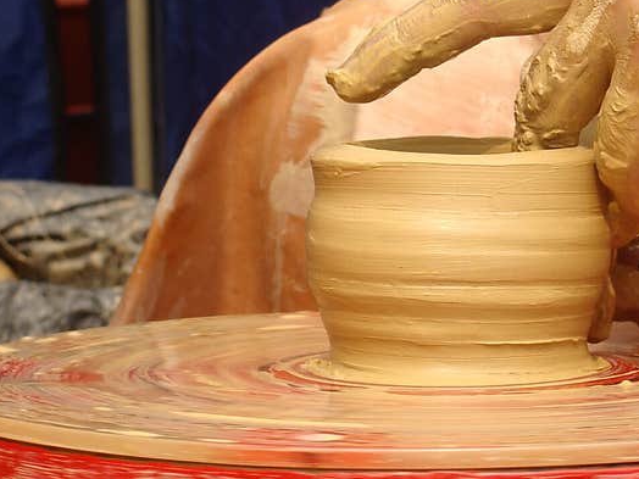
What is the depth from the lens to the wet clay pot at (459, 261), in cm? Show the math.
Edge pixels: (306, 257), (611, 257)
Physical size across the view ≈ 9.5 cm
Apparent size = 611 - 306 = 305 px
Focal length ≈ 3680 px
Distance = focal length · physical size / apparent size = 3680 · 9.5 / 305 = 114.6 cm
